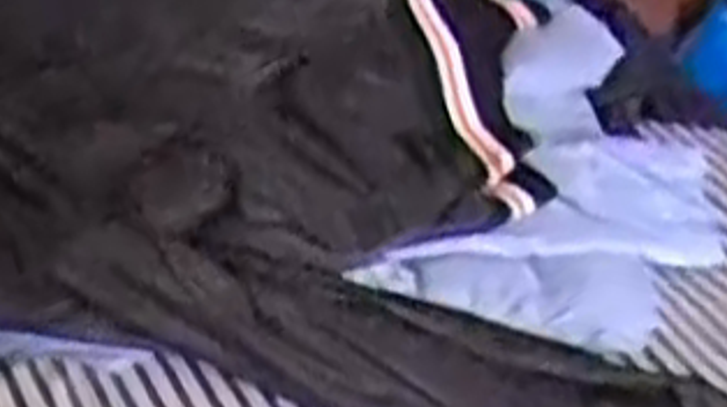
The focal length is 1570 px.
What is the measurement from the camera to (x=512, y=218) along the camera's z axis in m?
1.270

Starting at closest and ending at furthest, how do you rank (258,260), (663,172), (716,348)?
(258,260) < (716,348) < (663,172)

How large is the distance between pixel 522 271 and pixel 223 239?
0.262m

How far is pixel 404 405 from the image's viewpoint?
1.069 metres

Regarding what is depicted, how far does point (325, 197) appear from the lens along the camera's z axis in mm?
1217

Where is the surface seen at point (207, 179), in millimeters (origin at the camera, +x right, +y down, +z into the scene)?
(-111, -17, 1107)

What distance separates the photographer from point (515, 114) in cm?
137.2

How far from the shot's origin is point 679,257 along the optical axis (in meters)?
1.294

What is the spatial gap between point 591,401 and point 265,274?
23.8cm

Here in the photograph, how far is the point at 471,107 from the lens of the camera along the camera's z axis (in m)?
1.348

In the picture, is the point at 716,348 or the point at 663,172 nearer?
the point at 716,348

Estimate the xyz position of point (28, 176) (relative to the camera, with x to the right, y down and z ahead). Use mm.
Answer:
(-245, -20, 1136)

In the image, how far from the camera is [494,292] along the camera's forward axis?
1195 millimetres

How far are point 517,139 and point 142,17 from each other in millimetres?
332

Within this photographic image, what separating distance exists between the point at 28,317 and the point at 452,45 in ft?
1.586

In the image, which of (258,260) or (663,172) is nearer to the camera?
(258,260)

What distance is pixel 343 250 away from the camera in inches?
46.85

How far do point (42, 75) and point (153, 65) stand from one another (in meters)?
0.089

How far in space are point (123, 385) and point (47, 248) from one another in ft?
0.359

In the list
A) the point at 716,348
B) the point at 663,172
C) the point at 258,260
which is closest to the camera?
the point at 258,260

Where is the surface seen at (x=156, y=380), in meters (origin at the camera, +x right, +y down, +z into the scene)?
(-0.145, 0.124, 1.087)

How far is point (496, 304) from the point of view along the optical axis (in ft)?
3.888
